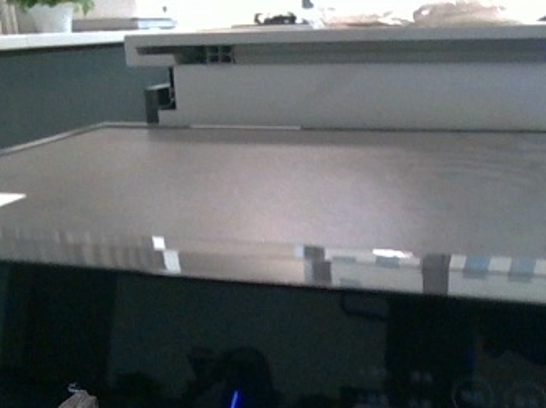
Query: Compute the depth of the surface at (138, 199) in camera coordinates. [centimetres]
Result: 47.8 centimetres
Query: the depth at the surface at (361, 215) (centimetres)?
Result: 41.2 centimetres
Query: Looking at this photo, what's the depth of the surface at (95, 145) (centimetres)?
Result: 72.5 centimetres
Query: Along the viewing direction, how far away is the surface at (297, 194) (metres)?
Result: 0.478 metres
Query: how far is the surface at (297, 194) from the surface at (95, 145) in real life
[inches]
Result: 12.9 inches
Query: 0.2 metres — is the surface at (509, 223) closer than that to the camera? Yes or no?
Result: no
